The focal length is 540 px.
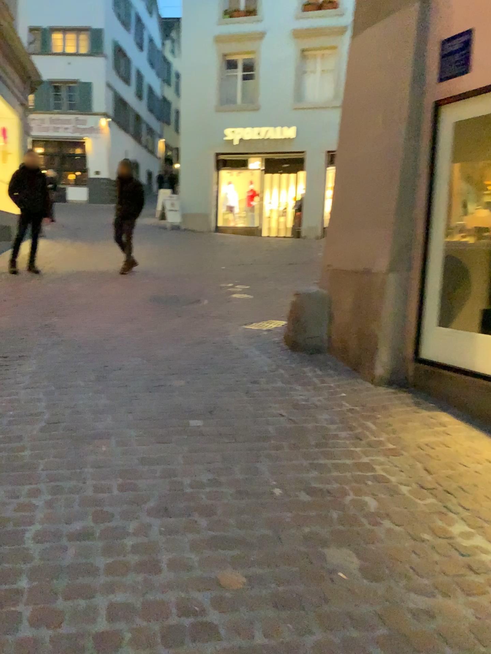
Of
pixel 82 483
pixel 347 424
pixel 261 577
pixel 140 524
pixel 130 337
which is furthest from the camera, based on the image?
pixel 130 337

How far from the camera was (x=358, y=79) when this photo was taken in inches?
169

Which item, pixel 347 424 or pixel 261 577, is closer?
pixel 261 577

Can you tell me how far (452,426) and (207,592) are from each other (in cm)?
207

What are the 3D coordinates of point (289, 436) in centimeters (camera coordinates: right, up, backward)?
(24, -64, -294)

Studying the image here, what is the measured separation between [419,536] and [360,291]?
7.56 ft

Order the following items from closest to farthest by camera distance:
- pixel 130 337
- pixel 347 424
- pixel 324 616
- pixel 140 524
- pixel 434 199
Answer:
1. pixel 324 616
2. pixel 140 524
3. pixel 347 424
4. pixel 434 199
5. pixel 130 337

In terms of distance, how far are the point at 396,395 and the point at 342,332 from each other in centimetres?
81

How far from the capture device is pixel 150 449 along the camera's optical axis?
8.71 ft

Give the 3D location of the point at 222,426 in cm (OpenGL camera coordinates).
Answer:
(-12, -59, -299)

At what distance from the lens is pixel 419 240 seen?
3.88 meters

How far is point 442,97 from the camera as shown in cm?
364

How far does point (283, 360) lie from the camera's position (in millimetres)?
4242

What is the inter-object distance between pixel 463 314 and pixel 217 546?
2.78 m

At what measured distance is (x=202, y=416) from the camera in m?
3.10

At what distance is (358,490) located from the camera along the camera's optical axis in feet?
8.09

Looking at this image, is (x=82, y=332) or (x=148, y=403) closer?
(x=148, y=403)

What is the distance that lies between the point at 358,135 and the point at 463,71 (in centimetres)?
93

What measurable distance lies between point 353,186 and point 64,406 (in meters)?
2.75

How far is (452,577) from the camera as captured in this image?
1943 mm

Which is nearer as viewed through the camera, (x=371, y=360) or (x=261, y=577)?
(x=261, y=577)

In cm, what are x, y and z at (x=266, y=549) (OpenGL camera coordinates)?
(8, -84, -198)

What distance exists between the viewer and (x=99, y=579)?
5.71ft
